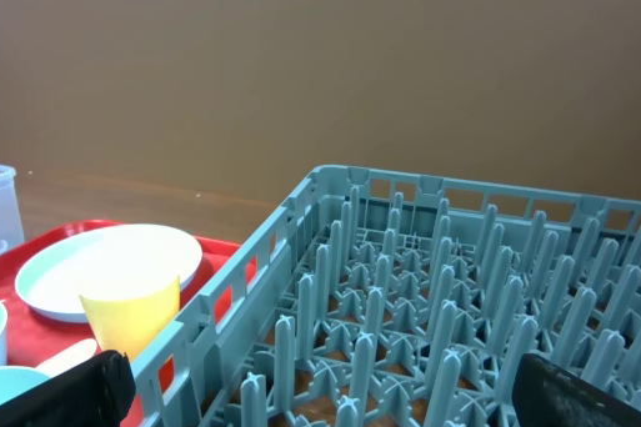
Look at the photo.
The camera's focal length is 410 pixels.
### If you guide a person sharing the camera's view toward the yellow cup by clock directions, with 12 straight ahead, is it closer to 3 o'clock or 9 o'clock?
9 o'clock

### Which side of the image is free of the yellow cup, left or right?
Right

